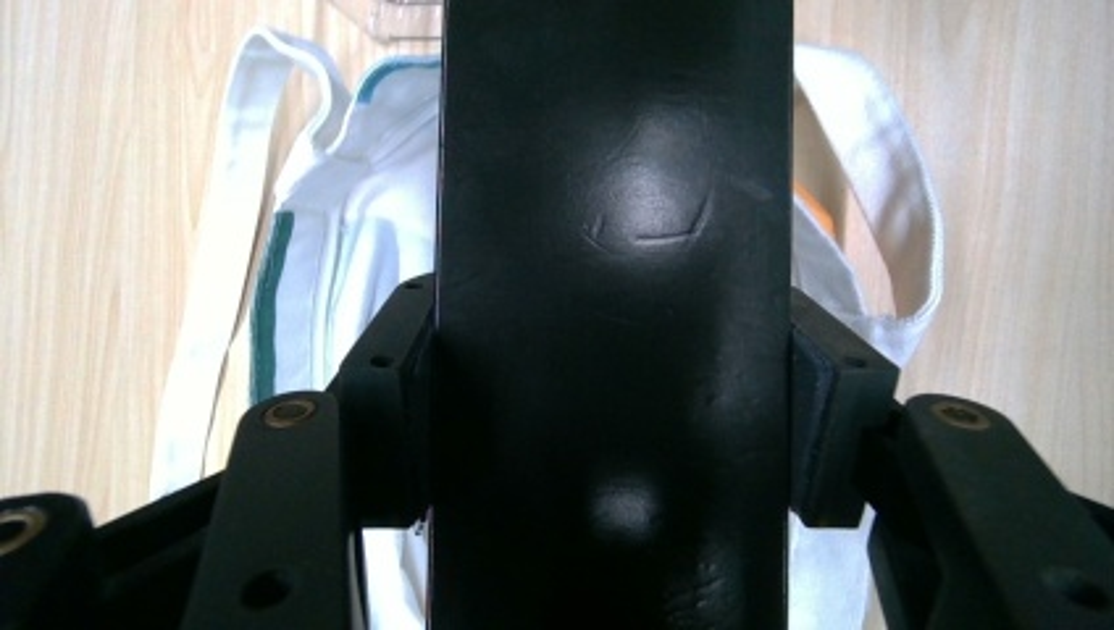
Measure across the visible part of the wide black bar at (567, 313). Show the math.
Actual size ≈ 5.0 cm
Endpoints: (437, 312), (787, 315)
Apparent size = √((787 − 437)² + (315 − 312)²) = 350 px
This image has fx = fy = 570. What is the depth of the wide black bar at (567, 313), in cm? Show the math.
Depth = focal length × actual size ÷ apparent size = 570 × 5.0 ÷ 350 = 8.1 cm
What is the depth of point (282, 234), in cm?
19.8
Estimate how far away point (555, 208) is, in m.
0.081
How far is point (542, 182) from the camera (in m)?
0.081
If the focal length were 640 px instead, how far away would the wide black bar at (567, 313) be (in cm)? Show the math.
Depth = focal length × actual size ÷ apparent size = 640 × 5.0 ÷ 350 = 9.1 cm
